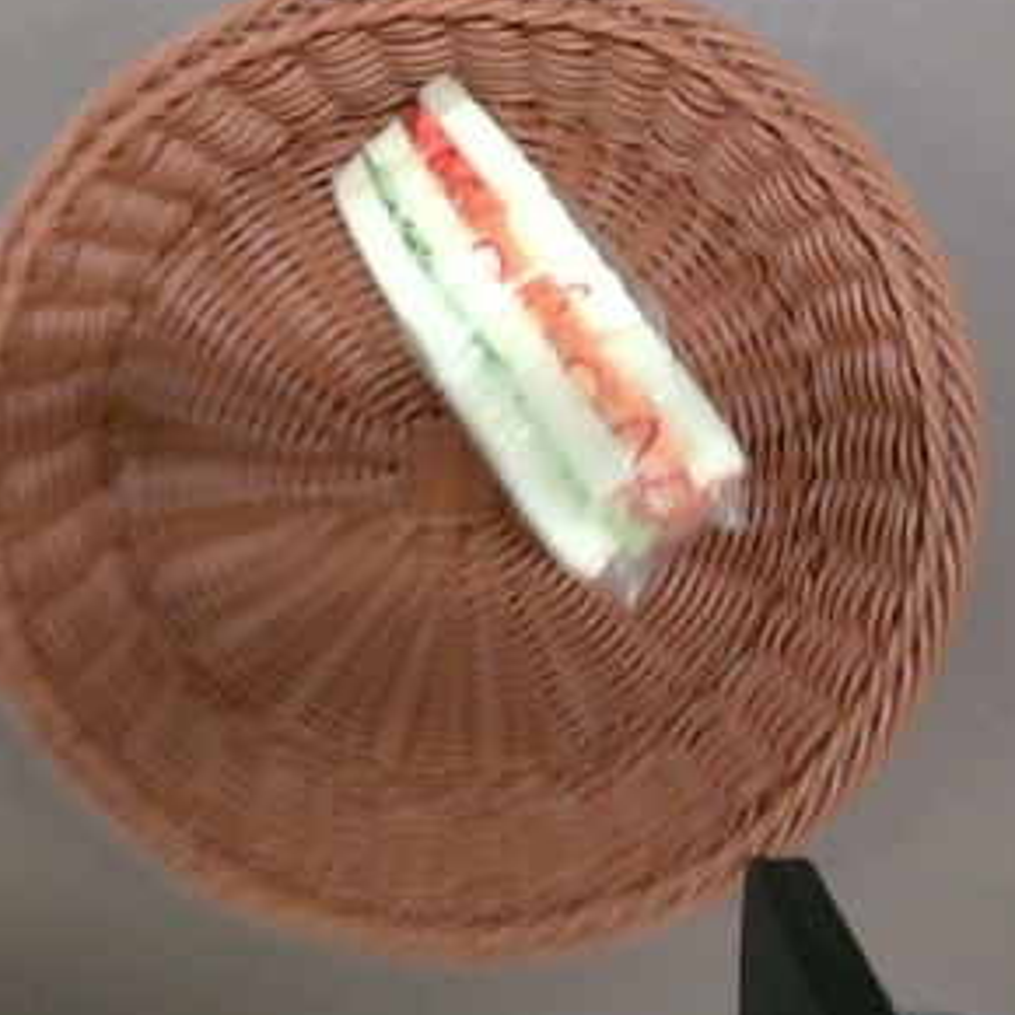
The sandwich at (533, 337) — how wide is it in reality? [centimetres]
Close to 5.2 cm.
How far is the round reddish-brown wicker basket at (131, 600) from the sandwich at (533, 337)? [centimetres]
They're about 17.4 cm apart.
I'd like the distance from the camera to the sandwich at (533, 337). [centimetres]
33.5 cm from the camera.
